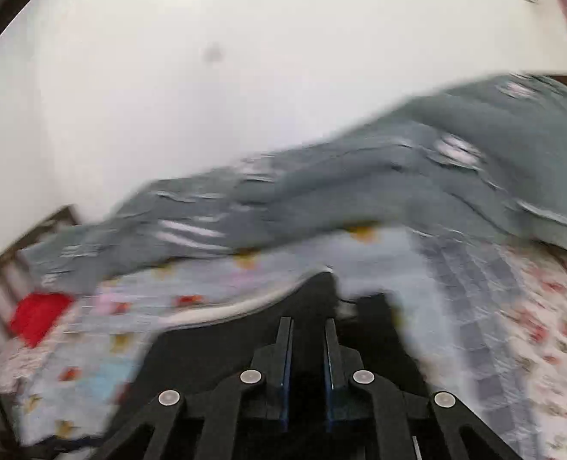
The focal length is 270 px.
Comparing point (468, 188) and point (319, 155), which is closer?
point (468, 188)

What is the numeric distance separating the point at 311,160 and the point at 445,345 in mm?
362

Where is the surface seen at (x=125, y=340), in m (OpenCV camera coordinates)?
(-0.325, 0.209, 0.433)

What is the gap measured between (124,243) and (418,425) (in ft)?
2.691

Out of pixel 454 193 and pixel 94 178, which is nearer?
pixel 454 193

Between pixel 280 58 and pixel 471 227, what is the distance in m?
0.627

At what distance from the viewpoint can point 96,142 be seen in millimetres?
869

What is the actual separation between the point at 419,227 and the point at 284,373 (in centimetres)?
40.6

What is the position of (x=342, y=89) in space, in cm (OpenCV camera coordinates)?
(14.8, -38.0, 62.6)

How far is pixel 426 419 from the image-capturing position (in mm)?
52

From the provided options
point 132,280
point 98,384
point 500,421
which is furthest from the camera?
point 132,280

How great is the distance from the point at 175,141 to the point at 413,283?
31.76 inches

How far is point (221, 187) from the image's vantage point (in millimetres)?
564

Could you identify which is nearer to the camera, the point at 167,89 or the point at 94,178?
the point at 167,89

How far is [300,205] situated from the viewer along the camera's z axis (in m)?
0.465

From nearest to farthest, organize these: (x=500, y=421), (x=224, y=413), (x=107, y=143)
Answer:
(x=224, y=413), (x=500, y=421), (x=107, y=143)

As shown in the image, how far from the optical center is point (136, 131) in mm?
811

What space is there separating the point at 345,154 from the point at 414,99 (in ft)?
0.966

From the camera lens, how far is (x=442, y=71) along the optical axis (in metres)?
0.530

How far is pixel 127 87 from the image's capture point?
742mm

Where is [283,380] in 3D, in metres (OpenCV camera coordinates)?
(-0.001, 0.048, 0.075)

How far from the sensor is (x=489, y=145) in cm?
34.1

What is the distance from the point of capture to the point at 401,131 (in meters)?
0.435
